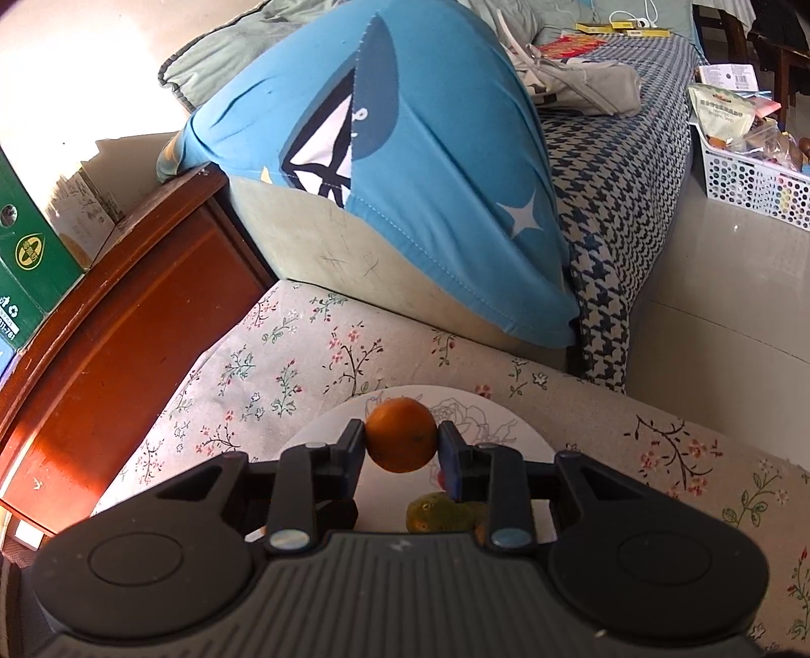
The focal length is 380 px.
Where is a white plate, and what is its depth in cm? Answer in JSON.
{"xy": [383, 494], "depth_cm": 20.0}
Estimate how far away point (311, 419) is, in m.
0.263
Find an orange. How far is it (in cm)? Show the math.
Position in the image: (400, 430)
Opposite edges: (399, 398), (403, 472)
Span in the image = sqrt((403 - 399)^2 + (472 - 398)^2) = 74 px
True span: about 2.6 cm
Depth = focal length * true span / span in the image = 380 * 2.6 / 74 = 13.4 cm
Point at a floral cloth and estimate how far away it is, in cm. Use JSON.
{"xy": [310, 348], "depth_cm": 31.1}
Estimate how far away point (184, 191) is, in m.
0.301
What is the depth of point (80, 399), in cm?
28.1
